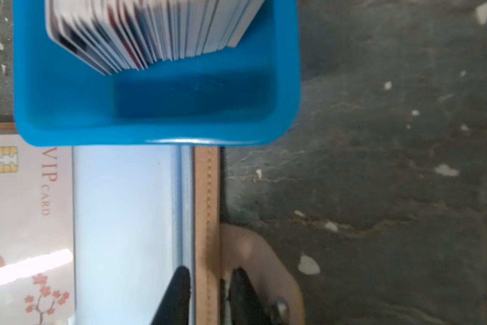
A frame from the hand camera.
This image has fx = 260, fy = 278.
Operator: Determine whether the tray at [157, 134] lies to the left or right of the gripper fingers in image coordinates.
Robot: left
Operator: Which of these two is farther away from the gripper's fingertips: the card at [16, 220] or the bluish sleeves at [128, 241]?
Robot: card
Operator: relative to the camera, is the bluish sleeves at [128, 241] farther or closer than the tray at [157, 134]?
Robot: farther
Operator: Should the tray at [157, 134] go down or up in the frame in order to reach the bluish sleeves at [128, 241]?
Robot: down
